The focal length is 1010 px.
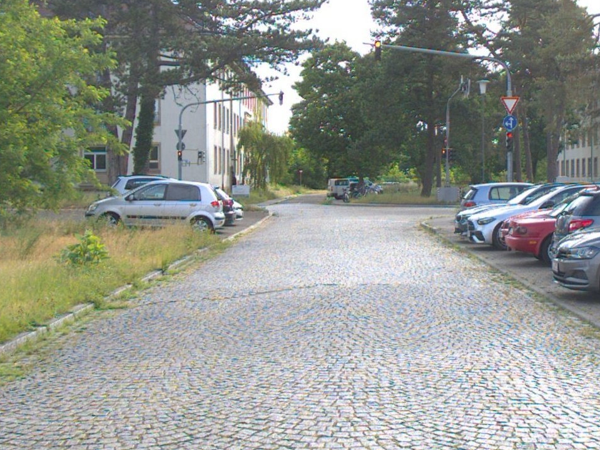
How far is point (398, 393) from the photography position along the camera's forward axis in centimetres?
737

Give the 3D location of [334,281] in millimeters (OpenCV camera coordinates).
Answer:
(530, 820, 15439)

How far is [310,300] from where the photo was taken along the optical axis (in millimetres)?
13022

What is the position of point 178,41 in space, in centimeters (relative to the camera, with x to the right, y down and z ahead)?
(-544, -786, 4583)

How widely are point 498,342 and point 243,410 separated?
3543 mm

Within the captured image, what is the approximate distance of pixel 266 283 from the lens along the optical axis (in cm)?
1538

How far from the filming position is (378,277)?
53.5ft

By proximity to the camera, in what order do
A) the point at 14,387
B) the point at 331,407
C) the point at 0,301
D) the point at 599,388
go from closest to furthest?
the point at 331,407 → the point at 599,388 → the point at 14,387 → the point at 0,301

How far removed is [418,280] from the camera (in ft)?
52.2

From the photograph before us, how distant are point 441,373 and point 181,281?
9001 mm

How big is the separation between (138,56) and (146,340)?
115 ft

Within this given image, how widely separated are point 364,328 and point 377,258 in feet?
31.4

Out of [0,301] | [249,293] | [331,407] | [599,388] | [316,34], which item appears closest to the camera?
[331,407]

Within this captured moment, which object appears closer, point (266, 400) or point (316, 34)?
point (266, 400)

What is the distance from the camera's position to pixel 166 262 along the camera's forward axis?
1797cm

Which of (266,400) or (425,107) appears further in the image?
(425,107)

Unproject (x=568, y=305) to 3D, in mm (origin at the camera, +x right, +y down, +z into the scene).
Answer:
(3500, 1000, 12979)

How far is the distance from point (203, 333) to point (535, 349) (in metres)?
3.42

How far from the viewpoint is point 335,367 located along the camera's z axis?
326 inches

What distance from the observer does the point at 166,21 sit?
49.8 metres

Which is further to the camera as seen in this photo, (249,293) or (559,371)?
(249,293)

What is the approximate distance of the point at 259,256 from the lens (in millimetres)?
21170

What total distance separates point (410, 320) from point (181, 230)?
584 inches
